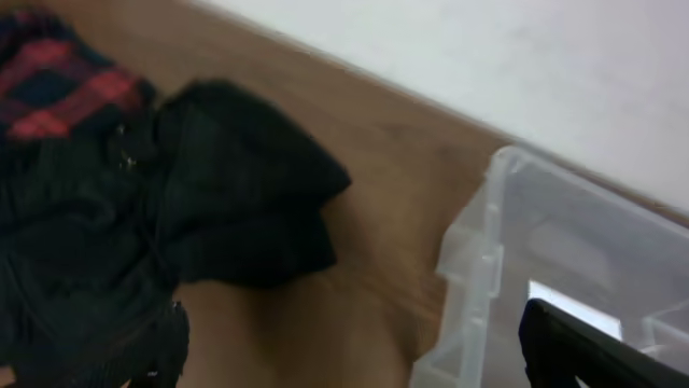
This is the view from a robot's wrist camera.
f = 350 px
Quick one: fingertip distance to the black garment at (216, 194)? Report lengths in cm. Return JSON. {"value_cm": 24.1}
